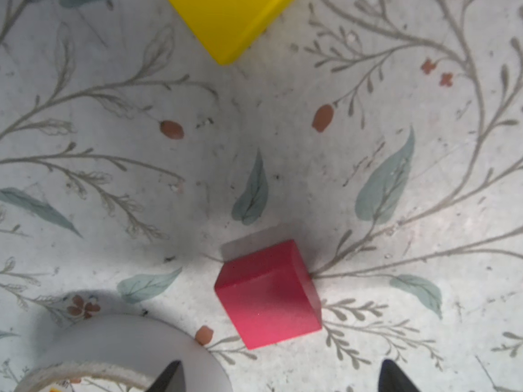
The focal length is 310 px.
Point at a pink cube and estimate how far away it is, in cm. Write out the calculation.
Location: (269, 296)
Edge pixels: (252, 253), (283, 341)
Apparent span = sqrt((283 - 252)^2 + (341 - 253)^2) = 93 px
Physical span: about 3.2 cm
Distance from the camera = focal length * physical span / apparent span = 310 * 3.2 / 93 = 10.7 cm
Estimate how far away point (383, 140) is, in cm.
9.7
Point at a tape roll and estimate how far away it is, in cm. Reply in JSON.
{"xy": [109, 357], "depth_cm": 11.6}
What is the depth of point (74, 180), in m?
0.111
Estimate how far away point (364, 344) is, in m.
0.130
